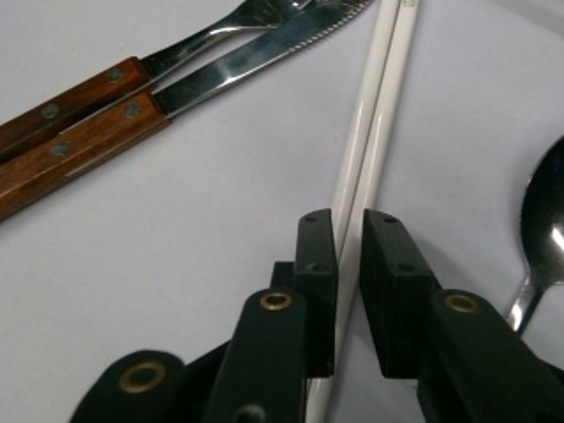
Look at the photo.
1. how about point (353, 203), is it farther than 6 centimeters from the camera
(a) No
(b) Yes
(b)
